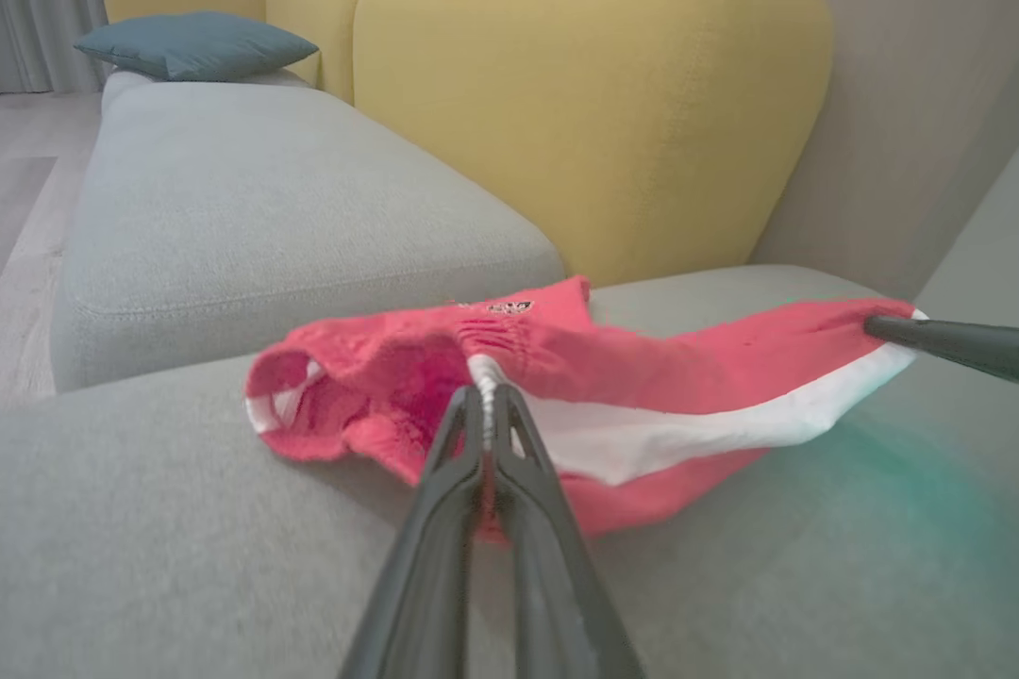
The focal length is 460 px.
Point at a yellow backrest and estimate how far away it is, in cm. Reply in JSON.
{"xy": [621, 109], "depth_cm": 54.0}
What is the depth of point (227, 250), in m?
0.439
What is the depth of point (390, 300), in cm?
48.4
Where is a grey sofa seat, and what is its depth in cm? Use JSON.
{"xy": [269, 220], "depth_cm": 48.5}
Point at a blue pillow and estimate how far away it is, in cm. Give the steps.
Position in the image: (206, 45)
Edges: (75, 46), (315, 46)
Size in the image = 315 - 75 = 240 px
Physical size: about 63.9 cm
Depth = focal length * physical size / size in the image = 460 * 63.9 / 240 = 122.5 cm
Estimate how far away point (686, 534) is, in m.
0.211
